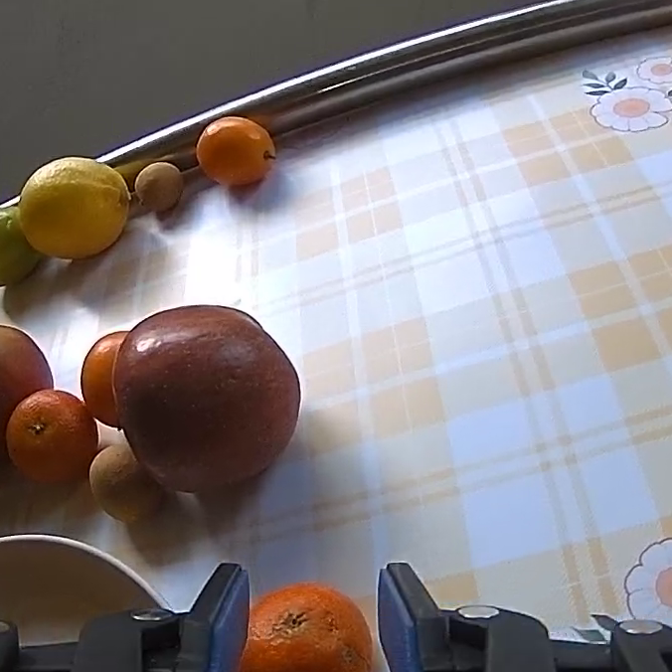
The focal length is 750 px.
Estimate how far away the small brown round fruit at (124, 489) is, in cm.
26.9
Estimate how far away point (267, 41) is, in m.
1.32
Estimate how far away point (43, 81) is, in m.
1.34
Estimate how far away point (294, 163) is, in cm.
37.5
